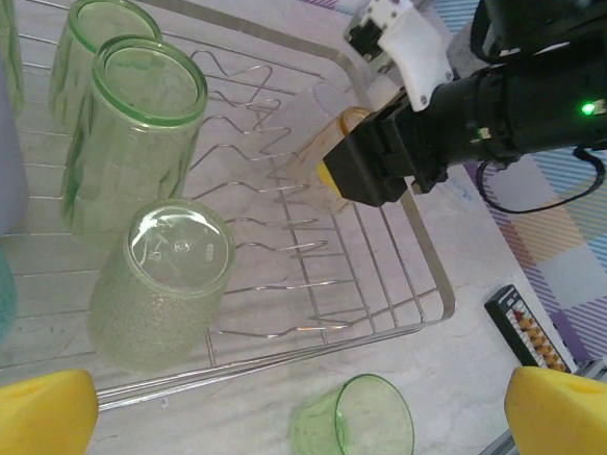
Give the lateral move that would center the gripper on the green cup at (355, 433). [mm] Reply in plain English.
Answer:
I need to move sideways to line up with the green cup at (355, 433), and the move is 51 millimetres right.
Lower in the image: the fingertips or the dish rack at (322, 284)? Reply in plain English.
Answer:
The fingertips are lower in the image.
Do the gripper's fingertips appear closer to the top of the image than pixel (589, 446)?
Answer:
Yes.
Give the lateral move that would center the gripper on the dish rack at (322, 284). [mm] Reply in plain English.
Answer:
I need to move sideways to line up with the dish rack at (322, 284), and the move is 26 millimetres right.
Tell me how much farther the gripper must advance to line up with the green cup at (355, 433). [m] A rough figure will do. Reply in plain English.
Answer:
The green cup at (355, 433) lies ahead of the gripper tips, along the gripper axis, by 0.18 metres.
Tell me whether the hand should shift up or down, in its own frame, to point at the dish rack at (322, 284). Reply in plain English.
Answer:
In the tool frame, the vertical direction toward the dish rack at (322, 284) is down.
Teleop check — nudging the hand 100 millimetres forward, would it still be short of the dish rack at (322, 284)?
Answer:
Yes.
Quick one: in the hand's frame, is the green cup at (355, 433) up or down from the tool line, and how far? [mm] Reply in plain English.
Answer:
The up/down move of the end effector in its own frame that lines it up with the green cup at (355, 433) is 241 millimetres down.
